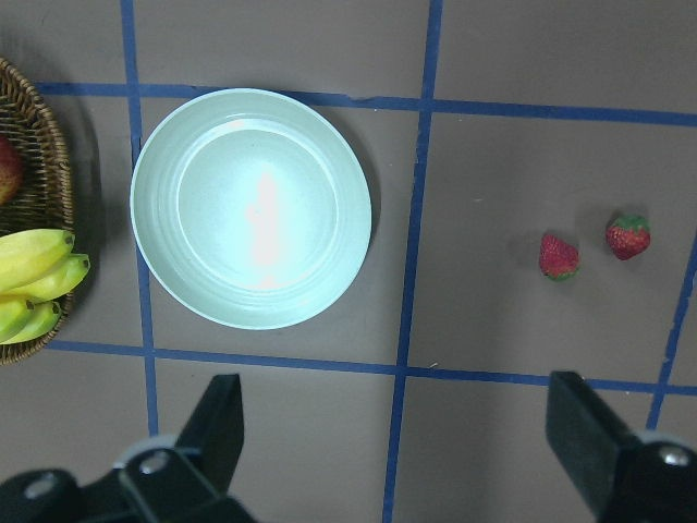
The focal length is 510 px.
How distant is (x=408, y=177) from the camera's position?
422mm

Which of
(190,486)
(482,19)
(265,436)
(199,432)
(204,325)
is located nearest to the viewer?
(190,486)

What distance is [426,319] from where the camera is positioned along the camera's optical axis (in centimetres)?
45.7

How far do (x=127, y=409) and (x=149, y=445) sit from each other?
0.044 meters

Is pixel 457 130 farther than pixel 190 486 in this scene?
Yes

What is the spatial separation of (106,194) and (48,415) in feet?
0.788

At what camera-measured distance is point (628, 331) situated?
0.452 meters

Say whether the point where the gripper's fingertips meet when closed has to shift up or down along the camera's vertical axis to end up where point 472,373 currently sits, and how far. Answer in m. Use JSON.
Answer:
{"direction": "down", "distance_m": 0.066}

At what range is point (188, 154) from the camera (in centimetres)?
41.4

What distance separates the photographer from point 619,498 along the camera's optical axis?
7.9cm

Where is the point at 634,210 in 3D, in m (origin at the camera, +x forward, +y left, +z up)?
(0.422, -0.230, 0.041)

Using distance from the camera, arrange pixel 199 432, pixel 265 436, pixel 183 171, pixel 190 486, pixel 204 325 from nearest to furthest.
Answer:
pixel 190 486 → pixel 199 432 → pixel 183 171 → pixel 204 325 → pixel 265 436

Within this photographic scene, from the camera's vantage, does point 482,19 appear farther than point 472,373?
No

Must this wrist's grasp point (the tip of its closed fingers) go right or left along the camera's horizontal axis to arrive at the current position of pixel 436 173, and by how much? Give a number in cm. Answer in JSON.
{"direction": "right", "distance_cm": 5.4}

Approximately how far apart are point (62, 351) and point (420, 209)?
0.362 metres

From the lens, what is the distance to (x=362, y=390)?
0.481 m

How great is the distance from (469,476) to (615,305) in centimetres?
21.7

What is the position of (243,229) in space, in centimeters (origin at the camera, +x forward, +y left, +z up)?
(43.4, 9.7, 2.6)

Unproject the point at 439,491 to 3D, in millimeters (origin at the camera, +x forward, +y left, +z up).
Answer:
(510, -82, -233)

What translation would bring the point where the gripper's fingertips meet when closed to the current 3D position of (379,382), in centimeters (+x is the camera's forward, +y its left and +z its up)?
(31.9, -0.9, -7.7)

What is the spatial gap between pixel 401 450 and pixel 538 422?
13.4cm

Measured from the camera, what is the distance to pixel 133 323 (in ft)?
1.546

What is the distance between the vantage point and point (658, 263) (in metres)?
0.434

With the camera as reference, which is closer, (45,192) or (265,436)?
(45,192)

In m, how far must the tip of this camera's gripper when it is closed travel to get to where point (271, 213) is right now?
0.293

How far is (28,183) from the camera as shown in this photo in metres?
0.431

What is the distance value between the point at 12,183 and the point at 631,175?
0.496 metres
